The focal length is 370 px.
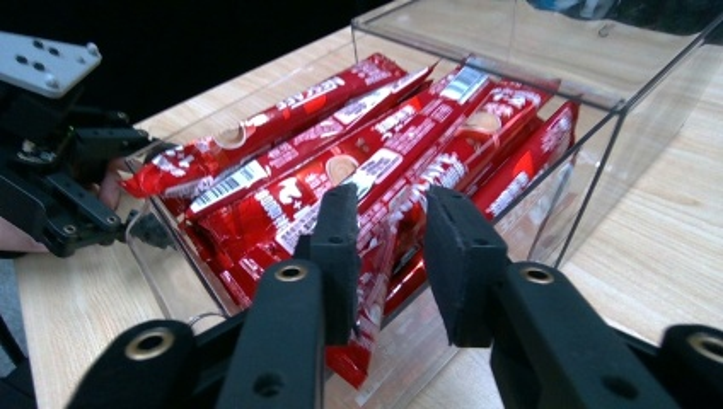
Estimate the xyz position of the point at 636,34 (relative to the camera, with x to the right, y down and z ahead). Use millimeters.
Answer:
(202, -124, 270)

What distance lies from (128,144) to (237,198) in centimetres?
19.1

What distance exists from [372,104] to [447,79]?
0.125 ft

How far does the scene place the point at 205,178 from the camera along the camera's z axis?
0.516ft

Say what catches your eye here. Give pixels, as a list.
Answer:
- clear box (599, 144)

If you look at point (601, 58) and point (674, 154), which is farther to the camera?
point (601, 58)

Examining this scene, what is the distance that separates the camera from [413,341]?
0.129 metres

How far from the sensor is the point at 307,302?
6.2 cm

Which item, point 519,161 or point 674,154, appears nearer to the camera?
point 519,161

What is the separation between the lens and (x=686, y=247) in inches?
8.41

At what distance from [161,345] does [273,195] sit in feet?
0.252

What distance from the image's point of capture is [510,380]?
0.068 meters

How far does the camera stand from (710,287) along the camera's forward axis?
0.196 m

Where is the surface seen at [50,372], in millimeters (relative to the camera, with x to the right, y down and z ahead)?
(-175, 95, 208)

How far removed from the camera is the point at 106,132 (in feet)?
0.892

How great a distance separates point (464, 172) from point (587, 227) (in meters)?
0.133

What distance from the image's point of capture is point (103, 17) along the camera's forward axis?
818 mm

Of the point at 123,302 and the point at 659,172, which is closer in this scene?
the point at 123,302
